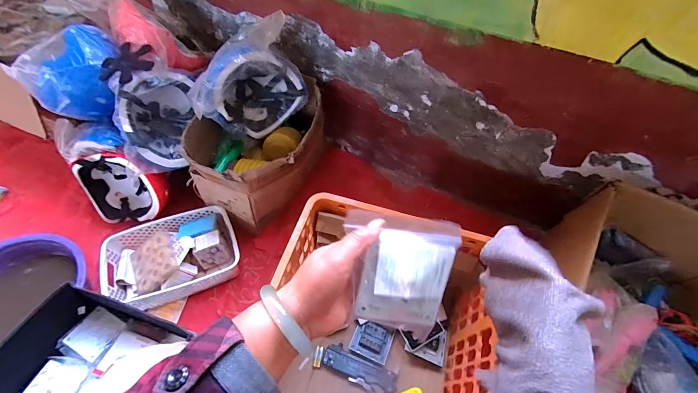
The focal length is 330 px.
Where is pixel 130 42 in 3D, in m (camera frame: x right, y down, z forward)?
(-0.497, -0.349, 0.736)

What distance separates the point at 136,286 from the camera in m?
0.78

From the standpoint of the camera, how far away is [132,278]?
784 mm

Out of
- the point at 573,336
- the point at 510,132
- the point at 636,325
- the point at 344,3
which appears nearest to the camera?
the point at 573,336

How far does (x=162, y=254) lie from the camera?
792 millimetres

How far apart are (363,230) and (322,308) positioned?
3.08 inches

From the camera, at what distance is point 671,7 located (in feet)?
1.68

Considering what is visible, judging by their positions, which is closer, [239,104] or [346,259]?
[346,259]

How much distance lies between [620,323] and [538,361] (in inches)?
18.52

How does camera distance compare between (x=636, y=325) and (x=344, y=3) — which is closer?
(x=636, y=325)

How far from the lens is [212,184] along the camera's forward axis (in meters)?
0.80

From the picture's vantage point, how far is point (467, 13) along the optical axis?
63.4 centimetres

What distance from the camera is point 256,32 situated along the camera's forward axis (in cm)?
70.5

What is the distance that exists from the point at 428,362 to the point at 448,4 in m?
0.75

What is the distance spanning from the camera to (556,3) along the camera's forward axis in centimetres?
56.7

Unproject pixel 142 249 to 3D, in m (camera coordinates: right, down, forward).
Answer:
(-0.514, 0.131, 0.807)

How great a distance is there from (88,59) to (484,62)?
859 millimetres

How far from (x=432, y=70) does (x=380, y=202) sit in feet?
1.42

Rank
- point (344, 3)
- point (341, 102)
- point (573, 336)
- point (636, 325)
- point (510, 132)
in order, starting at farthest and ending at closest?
point (341, 102), point (510, 132), point (344, 3), point (636, 325), point (573, 336)

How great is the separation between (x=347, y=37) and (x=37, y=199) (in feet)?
3.40

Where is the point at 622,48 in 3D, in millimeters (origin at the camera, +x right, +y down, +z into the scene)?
(476, -258, 574)

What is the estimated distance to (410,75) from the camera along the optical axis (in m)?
0.77

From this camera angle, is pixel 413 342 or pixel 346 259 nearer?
pixel 346 259
